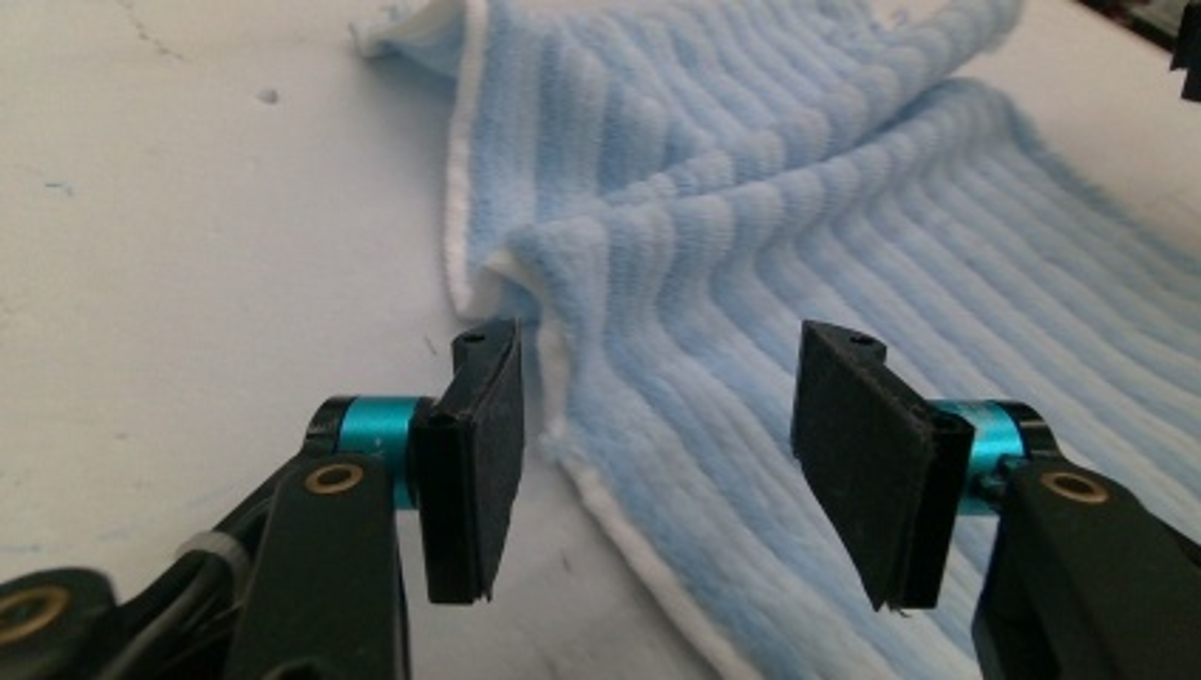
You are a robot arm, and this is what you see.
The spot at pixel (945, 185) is 0.0 centimetres above the table.
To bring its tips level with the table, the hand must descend 2.9 centimetres.
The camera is 11.9 centimetres above the table.
